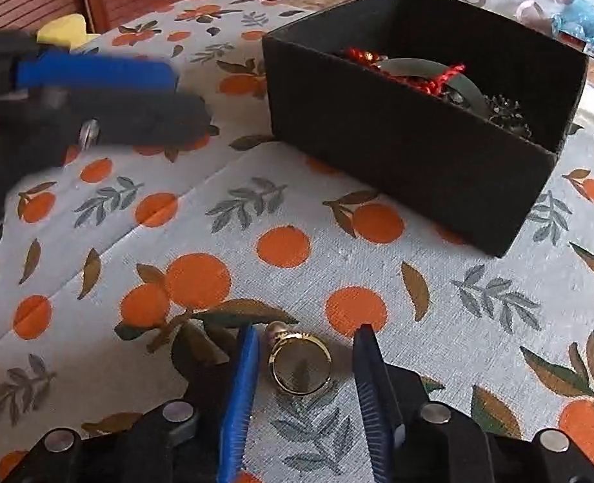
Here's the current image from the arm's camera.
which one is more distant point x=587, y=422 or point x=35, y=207 point x=35, y=207
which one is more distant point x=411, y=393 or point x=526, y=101 point x=526, y=101
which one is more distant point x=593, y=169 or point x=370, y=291 point x=593, y=169
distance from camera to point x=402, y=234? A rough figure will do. 0.16 m
